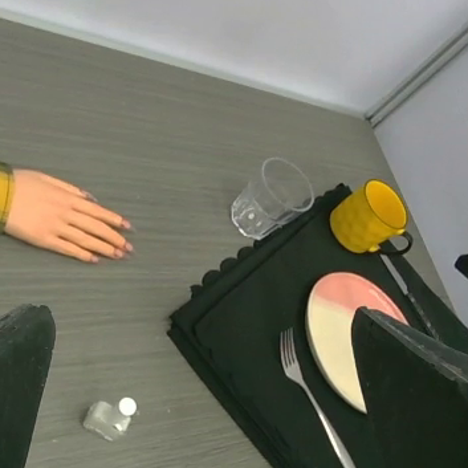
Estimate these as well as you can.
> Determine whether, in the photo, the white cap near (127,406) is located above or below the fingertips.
below
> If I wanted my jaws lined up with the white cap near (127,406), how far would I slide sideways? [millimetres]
68 to the left
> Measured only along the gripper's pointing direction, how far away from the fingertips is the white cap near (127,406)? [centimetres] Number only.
10.1
